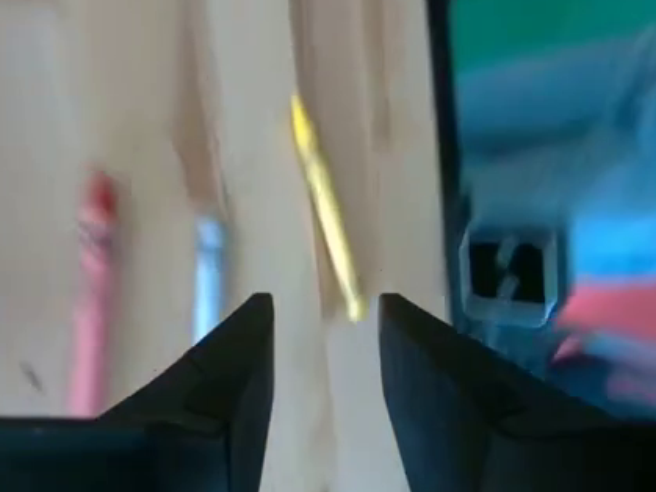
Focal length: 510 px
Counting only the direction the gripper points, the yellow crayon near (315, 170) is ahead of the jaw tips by 10 centimeters.
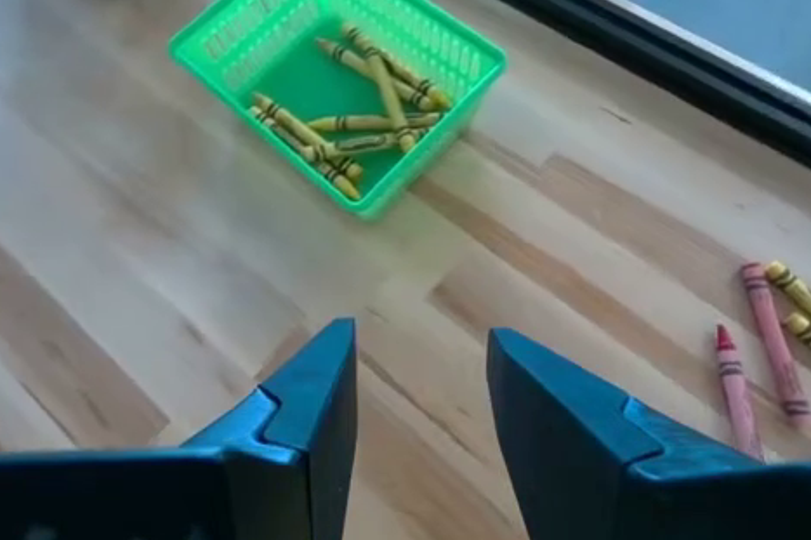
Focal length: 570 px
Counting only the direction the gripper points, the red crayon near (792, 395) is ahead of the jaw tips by 13 centimeters.
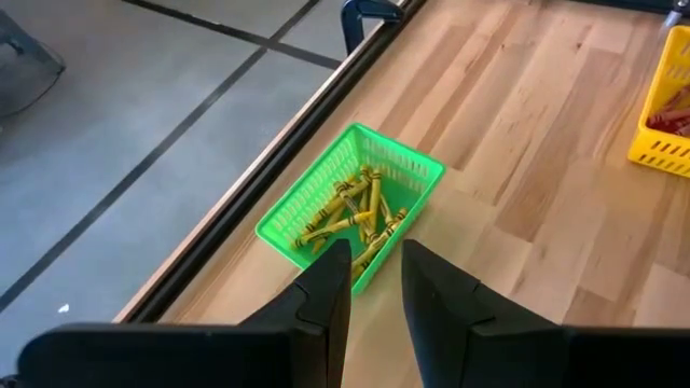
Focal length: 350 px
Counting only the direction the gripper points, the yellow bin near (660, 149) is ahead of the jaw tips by 21 centimeters.
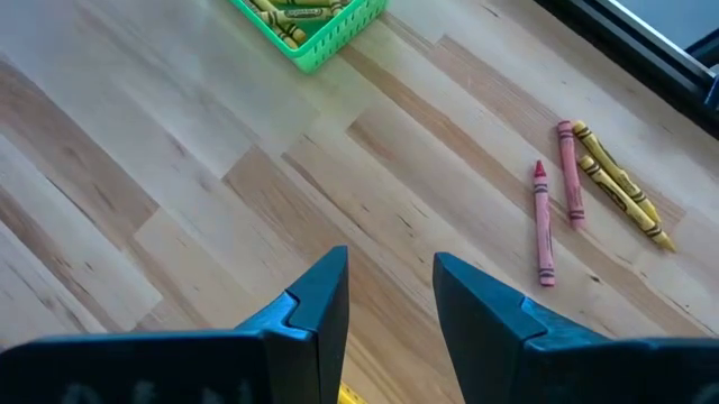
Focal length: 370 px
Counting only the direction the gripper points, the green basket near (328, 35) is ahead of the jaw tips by 17 centimeters.
